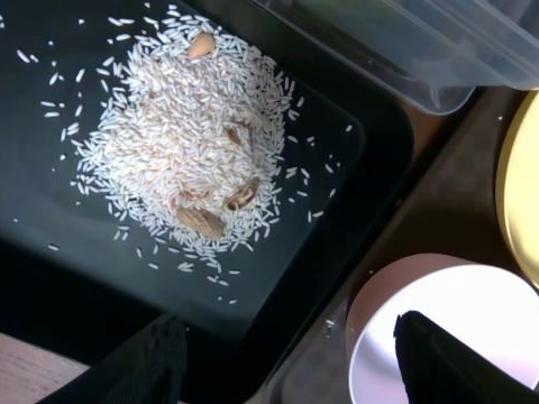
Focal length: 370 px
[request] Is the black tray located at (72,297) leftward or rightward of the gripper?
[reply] left
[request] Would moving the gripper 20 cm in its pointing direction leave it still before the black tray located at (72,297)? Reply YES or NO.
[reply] NO
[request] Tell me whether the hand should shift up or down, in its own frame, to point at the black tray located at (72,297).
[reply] down
